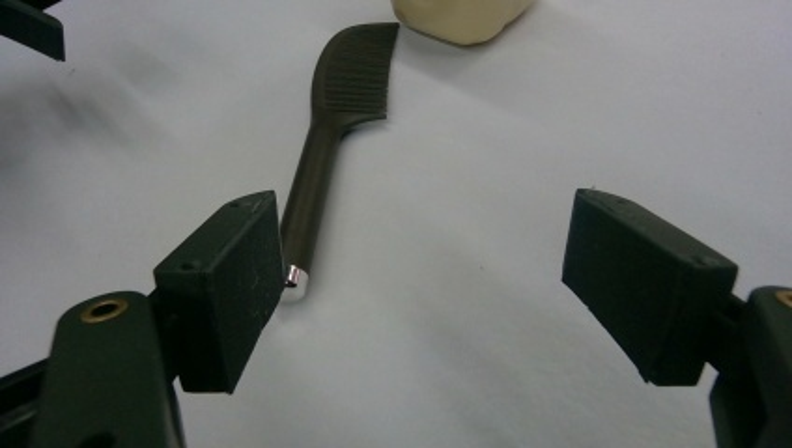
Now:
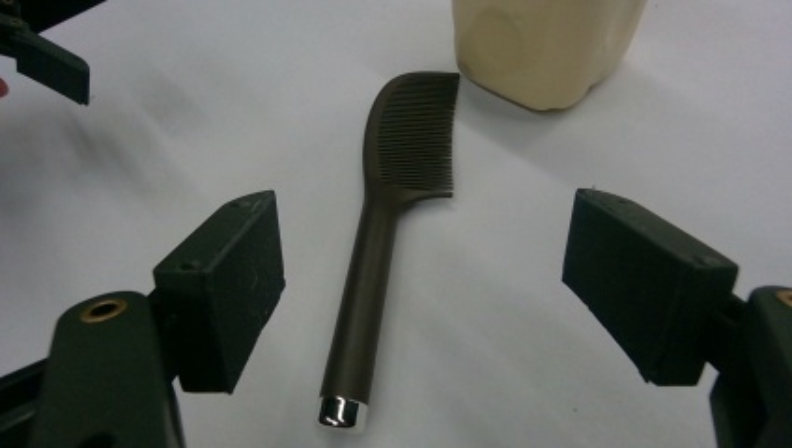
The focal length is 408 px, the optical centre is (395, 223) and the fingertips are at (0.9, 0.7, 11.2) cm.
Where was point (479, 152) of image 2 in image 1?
[412, 83]
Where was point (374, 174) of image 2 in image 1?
[320, 104]
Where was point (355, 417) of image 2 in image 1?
[296, 280]
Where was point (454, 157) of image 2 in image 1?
[390, 88]
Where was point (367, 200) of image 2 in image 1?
[312, 125]
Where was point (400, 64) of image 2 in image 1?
[347, 20]
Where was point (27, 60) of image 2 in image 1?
[3, 21]
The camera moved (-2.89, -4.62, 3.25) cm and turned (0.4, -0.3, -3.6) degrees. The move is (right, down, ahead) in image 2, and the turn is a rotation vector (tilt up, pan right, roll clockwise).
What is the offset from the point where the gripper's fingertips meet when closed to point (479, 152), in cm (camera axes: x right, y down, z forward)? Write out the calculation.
Same point in image 1: (412, 83)
Lens distortion: small
With the camera's turn undone = (412, 83) rotated by (-0.4, 0.3, 3.6) degrees = (423, 88)
Parallax in y = 88 - 152 = -64 px
Pixels from centre = 88 - 223 = -135 px
Depth = (focal length × move down - pixels from centre × move ahead) / parallax = (408 × (-4.62) - (-135) × 3.25) / (-64) = (-1884.96 - (-438.75)) / (-64) = -1446.21 / (-64) = 22.6 cm
Right of the camera = (x - centre x) × depth / focal length = (479 - 395) × 22.6 / 408 = 4.7 cm
Down from the camera = (y - centre y) × depth / focal length = (152 - 223) × 22.6 / 408 = -3.9 cm
Offset = (right, down, depth) - fingertips = (4.7, -3.9, 22.6) - (0.9, 0.7, 11.2) = (3.8, -4.6, 11.4) cm
Would closing now pinch that exact spot? no
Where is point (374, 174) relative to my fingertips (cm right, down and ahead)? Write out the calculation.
Same point in image 1: (320, 104)
Lens distortion: small
With the camera's turn undone = (320, 104) rotated by (-0.4, 0.3, 3.6) degrees = (330, 103)
Parallax in y = 103 - 174 = -71 px
Pixels from centre = 103 - 223 = -120 px
Depth = (focal length × move down - pixels from centre × move ahead) / parallax = (408 × (-4.62) - (-120) × 3.25) / (-71) = (-1884.96 - (-390)) / (-71) = -1494.96 / (-71) = 21.1 cm
Right of the camera = (x - centre x) × depth / focal length = (374 - 395) × 21.1 / 408 = -1.1 cm
Down from the camera = (y - centre y) × depth / focal length = (174 - 223) × 21.1 / 408 = -2.5 cm
Offset = (right, down, depth) - fingertips = (-1.1, -2.5, 21.1) - (0.9, 0.7, 11.2) = (-2.0, -3.2, 9.9) cm
Would closing now pinch that exact spot? no
